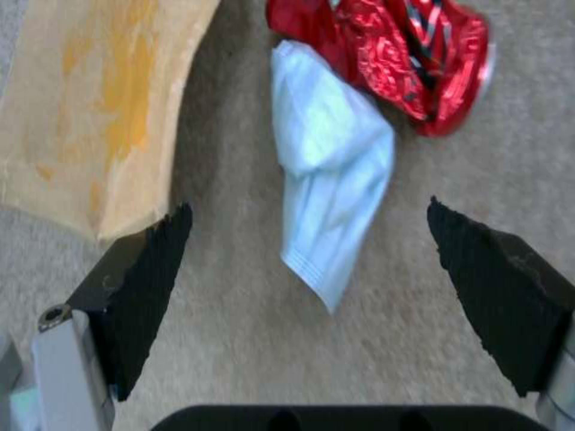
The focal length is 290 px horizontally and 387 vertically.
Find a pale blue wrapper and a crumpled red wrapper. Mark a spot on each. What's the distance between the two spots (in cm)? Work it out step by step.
Pale blue wrapper: at (327, 179), depth ≈ 15.7 cm
Crumpled red wrapper: at (389, 54), depth ≈ 16.1 cm
Difference in the image plane ≈ 6.3 cm
Depth difference = 16.1 − 15.7 = 0.4 cm
Straight-line distance = √(difference in the image plane² + depth difference²) = √(6.3² + 0.4²) = 6.3 cm
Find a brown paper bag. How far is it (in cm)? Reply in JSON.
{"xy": [90, 108], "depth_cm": 14.0}
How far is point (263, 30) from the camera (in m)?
0.205
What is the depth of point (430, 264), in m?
0.187
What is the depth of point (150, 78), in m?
0.140
